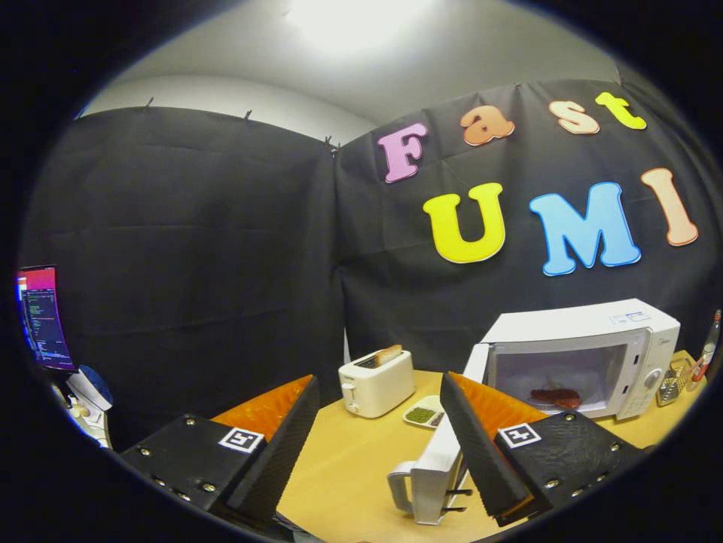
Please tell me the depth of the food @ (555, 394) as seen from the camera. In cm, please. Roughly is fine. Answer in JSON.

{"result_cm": 33}

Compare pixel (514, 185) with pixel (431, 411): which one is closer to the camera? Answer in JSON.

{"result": "pixel (431, 411)"}

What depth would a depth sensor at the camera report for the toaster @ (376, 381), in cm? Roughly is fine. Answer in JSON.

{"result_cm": 51}

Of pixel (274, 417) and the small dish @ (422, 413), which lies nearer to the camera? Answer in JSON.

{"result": "pixel (274, 417)"}

